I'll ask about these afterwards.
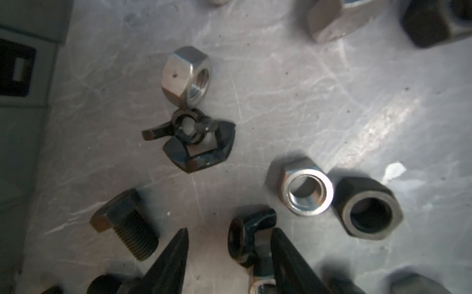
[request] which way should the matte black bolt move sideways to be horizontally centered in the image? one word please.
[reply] right
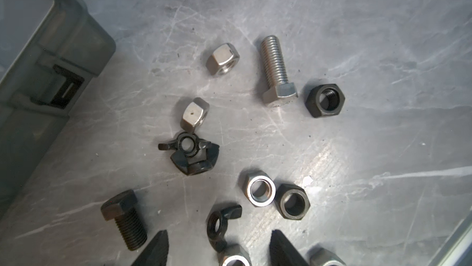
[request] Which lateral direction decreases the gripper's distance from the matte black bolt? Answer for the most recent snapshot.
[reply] left
